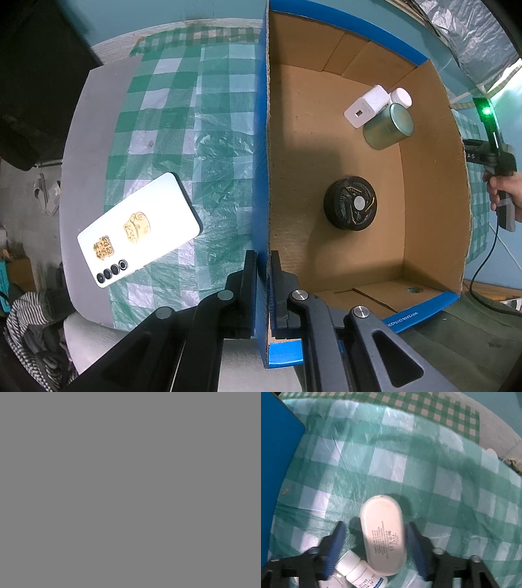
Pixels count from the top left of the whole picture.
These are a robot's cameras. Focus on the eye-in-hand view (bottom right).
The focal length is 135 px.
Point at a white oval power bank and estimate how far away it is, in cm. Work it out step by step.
Pixel: (383, 535)
Edge pixels: (363, 538), (404, 532)
Span in the image = √((404 - 363)² + (538 - 532)²) = 41 px
Real span ≈ 3.4 cm
Depth = focal length × real span / span in the image = 135 × 3.4 / 41 = 11.2 cm
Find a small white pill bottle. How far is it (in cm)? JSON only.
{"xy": [362, 576], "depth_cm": 10.2}
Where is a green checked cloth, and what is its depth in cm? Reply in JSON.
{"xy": [424, 471], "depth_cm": 13.2}
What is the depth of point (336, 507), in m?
0.134
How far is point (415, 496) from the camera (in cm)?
13.1
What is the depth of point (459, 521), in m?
0.126
